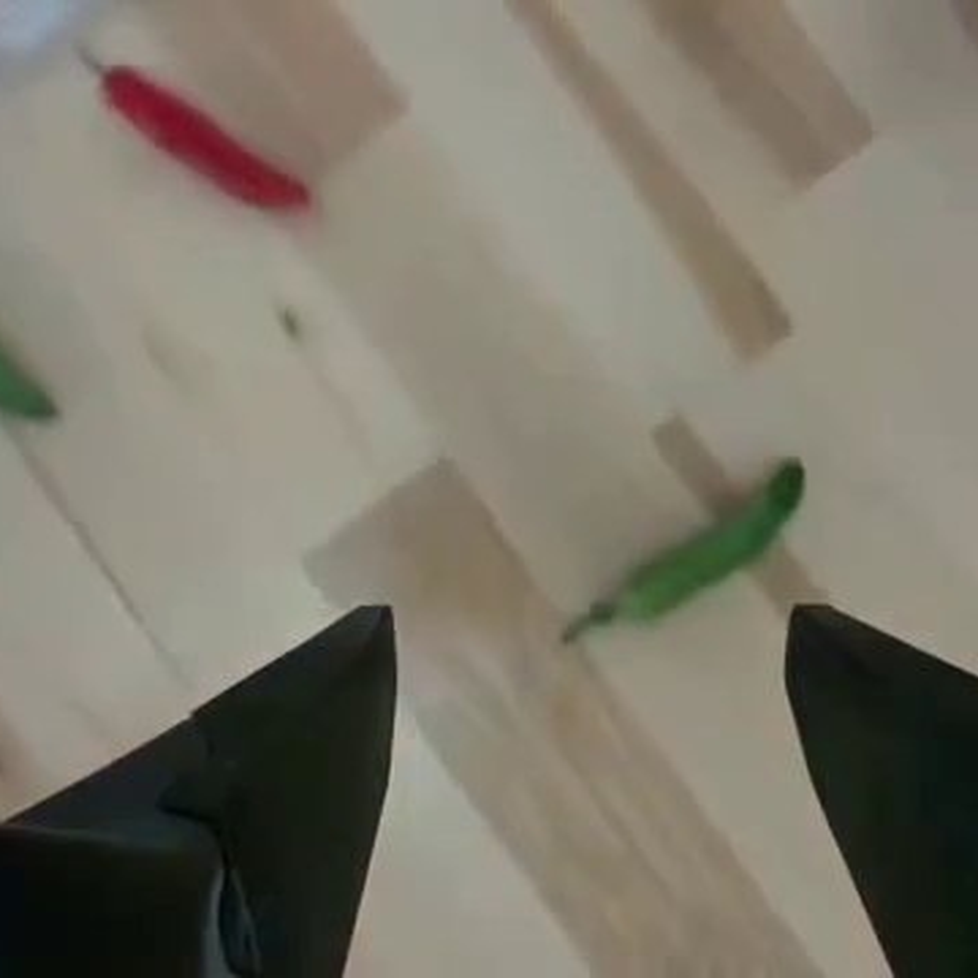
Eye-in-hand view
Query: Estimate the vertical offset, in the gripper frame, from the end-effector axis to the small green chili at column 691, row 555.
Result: down 2.9 cm
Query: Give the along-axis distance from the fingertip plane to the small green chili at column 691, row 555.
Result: 9.6 cm
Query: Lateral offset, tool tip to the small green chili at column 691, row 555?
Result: right 3.2 cm
